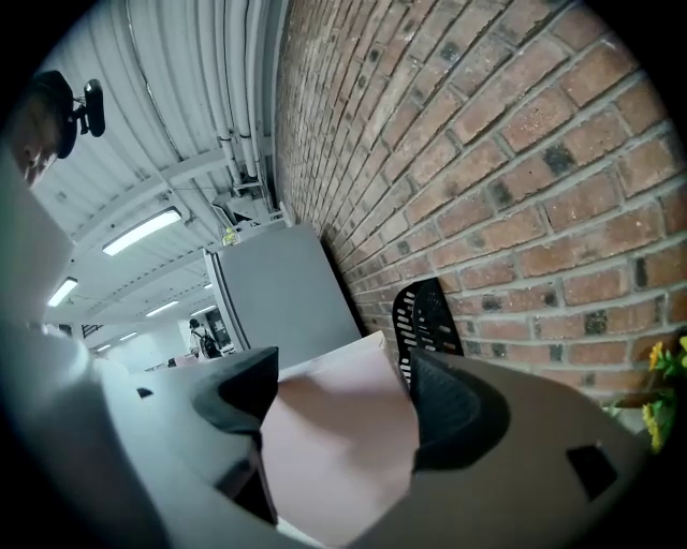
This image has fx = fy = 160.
depth from camera for the spot at (444, 232)
Answer in a sentence.
Answer: That's 29.0 cm.
Determine whether the spot at (437, 295) or the spot at (236, 281) is closer to the camera. Answer in a sentence.
Answer: That would be the spot at (437, 295).
The spot at (310, 395) — depth? Answer in a sentence.
Answer: It's about 7.7 cm away.
